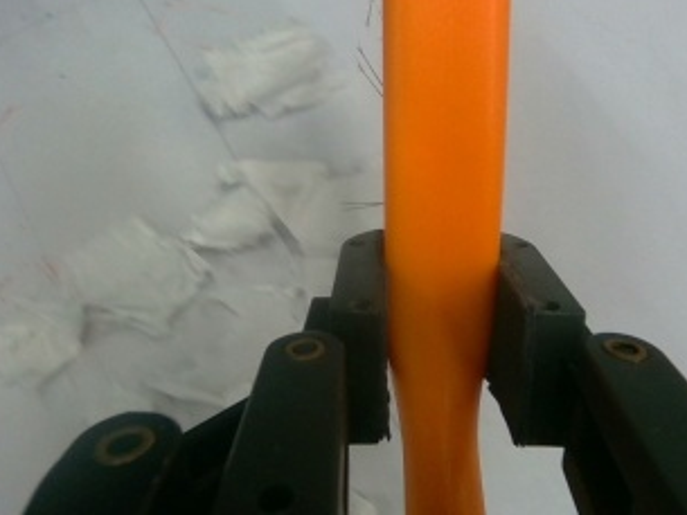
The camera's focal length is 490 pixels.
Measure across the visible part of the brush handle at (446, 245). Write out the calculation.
Actual size ~ 2.1 cm
Endpoints: (384, 245), (498, 245)
Size in the image = 498 - 384 = 114 px
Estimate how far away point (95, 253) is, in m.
0.212
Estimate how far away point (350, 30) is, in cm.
24.9
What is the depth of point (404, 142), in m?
0.084
